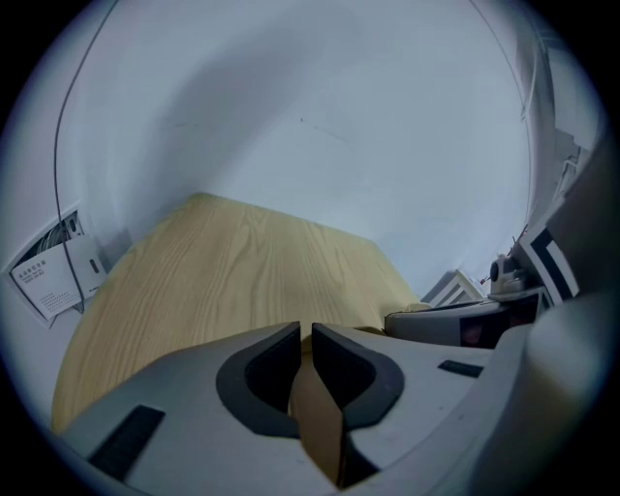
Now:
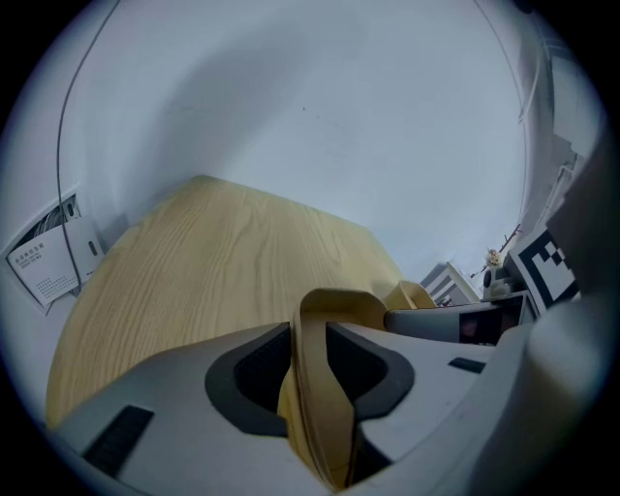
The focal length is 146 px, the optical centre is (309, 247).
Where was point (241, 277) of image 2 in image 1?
[236, 305]
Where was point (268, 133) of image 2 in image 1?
[267, 147]
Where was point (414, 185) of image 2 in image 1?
[419, 194]
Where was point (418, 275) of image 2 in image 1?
[424, 286]
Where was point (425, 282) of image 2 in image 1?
[433, 292]
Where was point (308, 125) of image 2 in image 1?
[308, 138]
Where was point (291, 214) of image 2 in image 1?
[292, 231]
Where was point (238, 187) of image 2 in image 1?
[238, 203]
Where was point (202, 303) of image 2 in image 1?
[195, 335]
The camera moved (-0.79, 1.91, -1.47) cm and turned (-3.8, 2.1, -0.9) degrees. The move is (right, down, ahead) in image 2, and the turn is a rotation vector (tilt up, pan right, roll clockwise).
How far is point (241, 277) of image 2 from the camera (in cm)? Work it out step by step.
Match in image 1: (236, 305)
Lens distortion: too large to triangulate
Depth by eye ~ 16.8 cm
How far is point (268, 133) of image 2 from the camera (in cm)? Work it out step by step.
Match in image 1: (267, 147)
Lens distortion: too large to triangulate
Depth by eye ~ 29.7 cm
